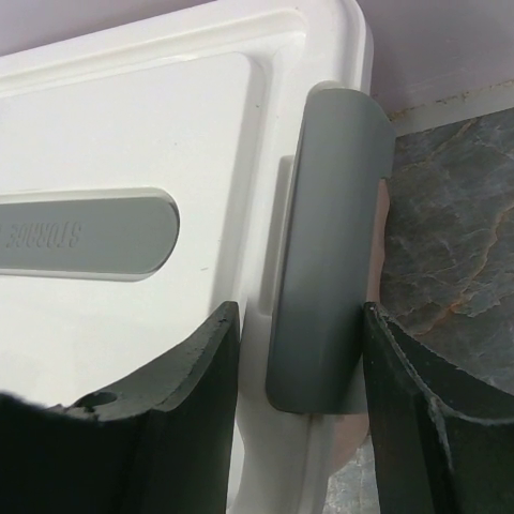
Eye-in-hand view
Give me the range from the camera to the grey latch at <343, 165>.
0.147 metres
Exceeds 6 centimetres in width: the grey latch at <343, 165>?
no
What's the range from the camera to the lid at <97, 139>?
0.199 metres
